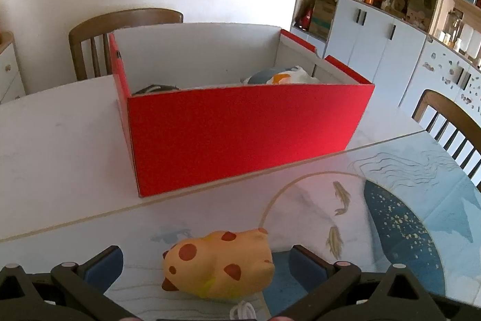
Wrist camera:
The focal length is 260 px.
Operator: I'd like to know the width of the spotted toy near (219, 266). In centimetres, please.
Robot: Approximately 4.7 centimetres.
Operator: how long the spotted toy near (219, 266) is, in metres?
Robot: Approximately 0.072 metres.
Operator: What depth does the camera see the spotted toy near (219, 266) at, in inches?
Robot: Approximately 6.1 inches.
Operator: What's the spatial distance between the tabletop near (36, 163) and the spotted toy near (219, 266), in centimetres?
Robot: Approximately 25.0 centimetres.
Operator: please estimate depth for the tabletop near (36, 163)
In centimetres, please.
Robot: Approximately 26.2 centimetres.
